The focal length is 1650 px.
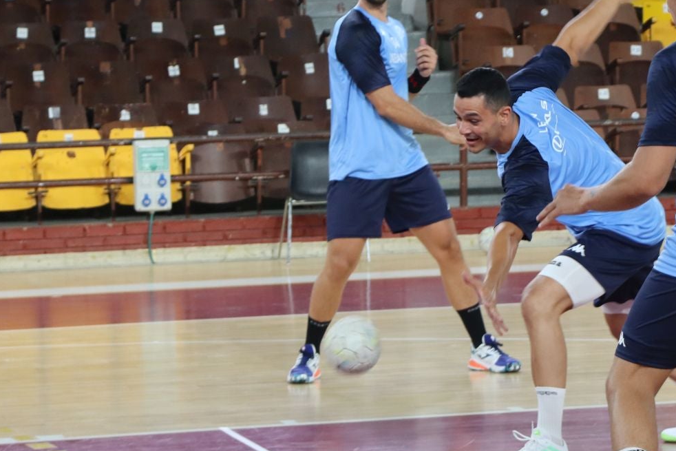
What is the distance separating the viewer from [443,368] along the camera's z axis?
8924 mm

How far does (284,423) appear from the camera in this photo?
7445mm

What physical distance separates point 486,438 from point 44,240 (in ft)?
29.8

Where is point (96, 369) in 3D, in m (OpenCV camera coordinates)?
(-1.35, 0.80, 9.22)

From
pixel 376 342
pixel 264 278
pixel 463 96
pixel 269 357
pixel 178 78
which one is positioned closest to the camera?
pixel 463 96

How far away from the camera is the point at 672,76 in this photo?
4.61 metres

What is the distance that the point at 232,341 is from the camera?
33.3 ft

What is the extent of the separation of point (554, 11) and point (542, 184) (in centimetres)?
1269

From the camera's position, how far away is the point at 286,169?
627 inches

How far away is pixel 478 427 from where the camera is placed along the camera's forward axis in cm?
716

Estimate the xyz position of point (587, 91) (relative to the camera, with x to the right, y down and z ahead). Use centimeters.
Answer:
(261, -140, 1719)

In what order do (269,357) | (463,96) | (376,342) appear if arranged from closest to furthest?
1. (463,96)
2. (376,342)
3. (269,357)

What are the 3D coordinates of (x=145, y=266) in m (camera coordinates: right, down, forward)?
(-1.78, 0.38, 15.21)

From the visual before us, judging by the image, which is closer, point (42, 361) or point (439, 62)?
point (42, 361)

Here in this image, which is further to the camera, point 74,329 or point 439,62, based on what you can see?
point 439,62

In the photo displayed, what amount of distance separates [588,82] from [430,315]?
7.14m

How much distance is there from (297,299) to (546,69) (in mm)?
6094

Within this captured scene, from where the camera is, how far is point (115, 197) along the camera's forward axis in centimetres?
1588

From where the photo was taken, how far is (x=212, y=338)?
10.3 metres

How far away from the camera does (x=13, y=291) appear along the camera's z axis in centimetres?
1344

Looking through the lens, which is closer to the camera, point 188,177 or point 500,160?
point 500,160

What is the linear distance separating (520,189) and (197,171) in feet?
32.7

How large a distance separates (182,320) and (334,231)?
3.13 meters
